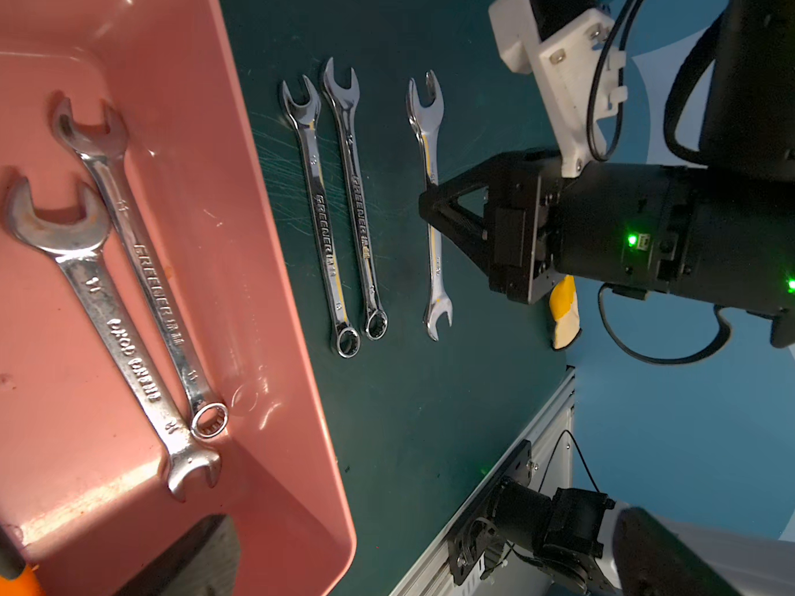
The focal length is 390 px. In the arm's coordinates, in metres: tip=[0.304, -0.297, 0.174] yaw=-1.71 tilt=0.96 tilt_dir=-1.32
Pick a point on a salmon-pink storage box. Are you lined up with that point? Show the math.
Salmon-pink storage box: pixel (28, 13)
Going straight down, the gripper lands at: (178, 361)
Error right in the picture ≈ -0.040 m
Error up in the picture ≈ 0.125 m
Picture right, in the arm's axes = (cos(yaw), sin(yaw)) = (cos(-1.71), sin(-1.71)) = (-0.139, -0.990)
Picture up, in the arm's axes = (-sin(yaw), cos(yaw)) = (0.990, -0.139)
Move = error right · picture right + error up · picture up = -0.040 · (-0.139, -0.990) + 0.125 · (0.990, -0.139) = (0.129, 0.022) m
Target = tip + move = (0.304, -0.297) + (0.129, 0.022) = (0.433, -0.275) m
Length of the move = √(0.129² + 0.022²) = 0.131 m
Lined up (within 0.02 m)? 0.131 ≥ 0.02, so no
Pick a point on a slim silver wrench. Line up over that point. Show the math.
Slim silver wrench: pixel (301, 112)
Going straight down, the gripper lands at: (178, 361)
Error right in the picture ≈ 0.075 m
Error up in the picture ≈ 0.121 m
Picture right, in the arm's axes = (cos(yaw), sin(yaw)) = (cos(-1.71), sin(-1.71)) = (-0.139, -0.990)
Picture up, in the arm's axes = (-sin(yaw), cos(yaw)) = (0.990, -0.139)
Move = error right · picture right + error up · picture up = 0.075 · (-0.139, -0.990) + 0.121 · (0.990, -0.139) = (0.109, -0.091) m
Target = tip + move = (0.304, -0.297) + (0.109, -0.091) = (0.413, -0.388) m
Length of the move = √(0.109² + (-0.091)²) = 0.142 m
Lined up already (within 0.02 m)? 0.142 ≥ 0.02, so no
